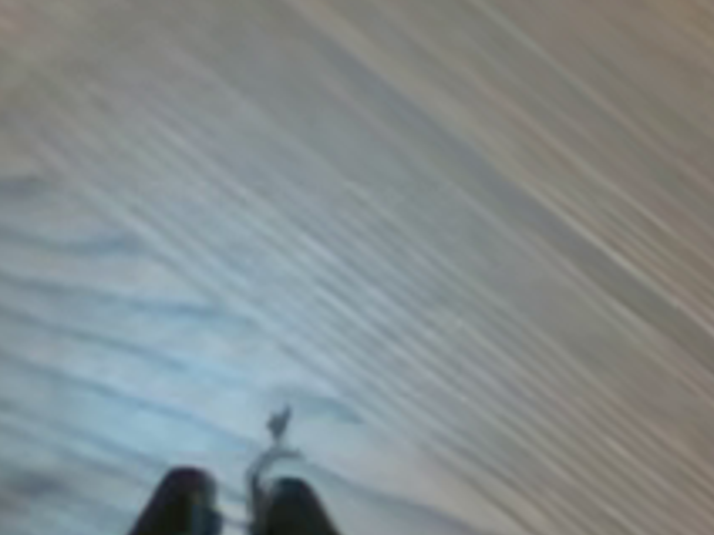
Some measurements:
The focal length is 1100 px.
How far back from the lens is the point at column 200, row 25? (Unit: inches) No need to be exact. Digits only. 13
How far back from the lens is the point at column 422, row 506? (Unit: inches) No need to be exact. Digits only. 14
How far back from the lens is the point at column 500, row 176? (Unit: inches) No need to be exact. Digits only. 14
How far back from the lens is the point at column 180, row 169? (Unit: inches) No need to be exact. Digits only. 13
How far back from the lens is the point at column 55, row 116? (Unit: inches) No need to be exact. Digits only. 12
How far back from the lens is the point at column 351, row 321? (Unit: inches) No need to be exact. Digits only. 13
